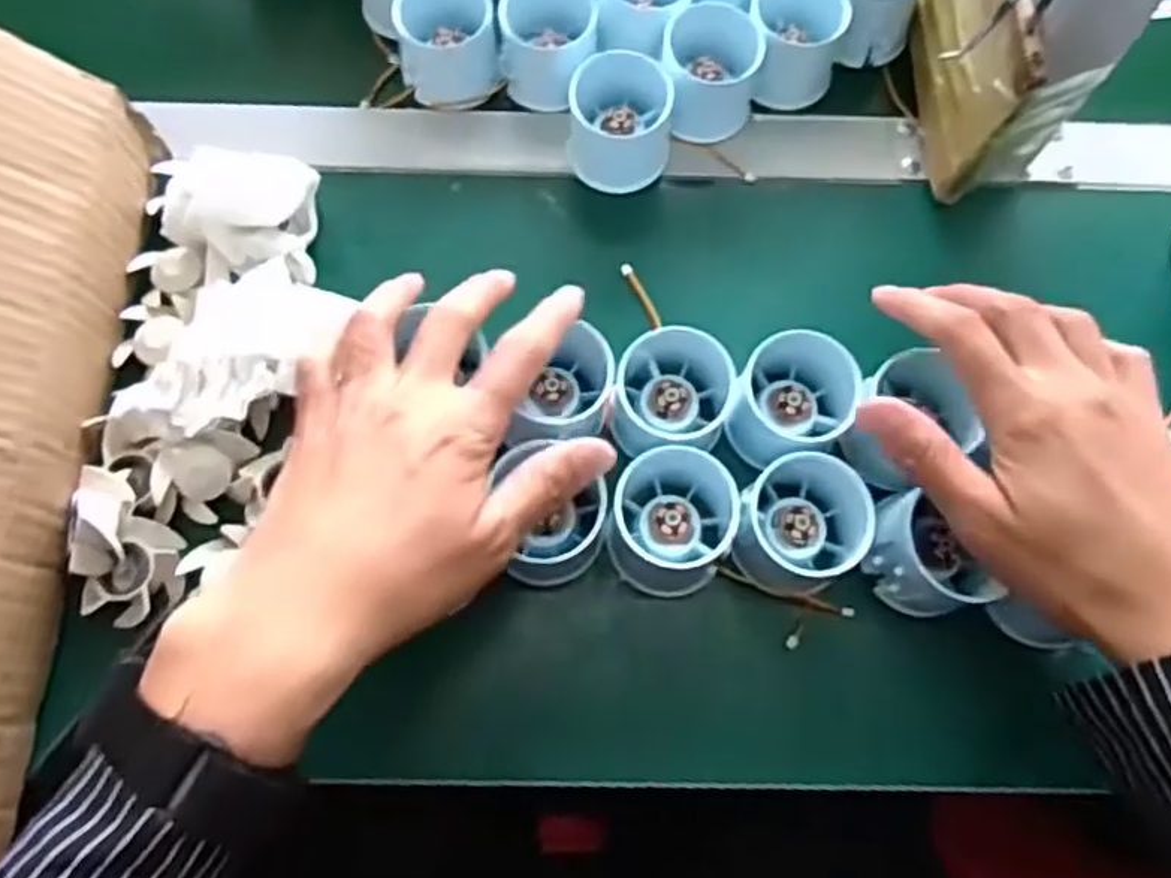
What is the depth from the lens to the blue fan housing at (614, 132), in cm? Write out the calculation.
Edge pixels: (620, 51), (620, 196)
Actual span across the line of sight ≈ 7.6 cm
Span in pixels = 196 − 51 = 145 px
Focal length ≈ 920 px
Depth = focal length × actual span ÷ span in pixels = 920 × 7.6 ÷ 145 = 48.2 cm
